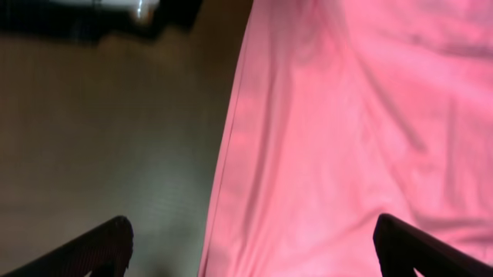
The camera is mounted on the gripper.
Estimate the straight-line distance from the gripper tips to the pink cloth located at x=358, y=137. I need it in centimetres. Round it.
26 centimeters
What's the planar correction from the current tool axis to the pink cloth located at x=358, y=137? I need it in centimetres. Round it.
right 14 centimeters; down 6 centimeters
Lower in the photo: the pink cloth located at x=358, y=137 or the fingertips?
the fingertips
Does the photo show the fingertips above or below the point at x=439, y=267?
above
